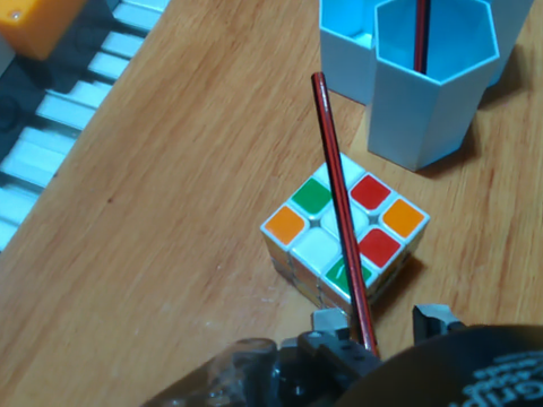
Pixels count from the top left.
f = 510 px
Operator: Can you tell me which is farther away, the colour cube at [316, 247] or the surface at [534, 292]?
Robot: surface at [534, 292]
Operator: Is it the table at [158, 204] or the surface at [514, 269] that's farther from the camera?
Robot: table at [158, 204]
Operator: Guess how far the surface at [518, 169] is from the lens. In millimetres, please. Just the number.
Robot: 292
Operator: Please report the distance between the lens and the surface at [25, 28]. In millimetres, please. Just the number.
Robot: 307
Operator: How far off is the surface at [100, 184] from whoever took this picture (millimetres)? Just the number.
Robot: 317
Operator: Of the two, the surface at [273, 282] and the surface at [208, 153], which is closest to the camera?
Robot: surface at [273, 282]
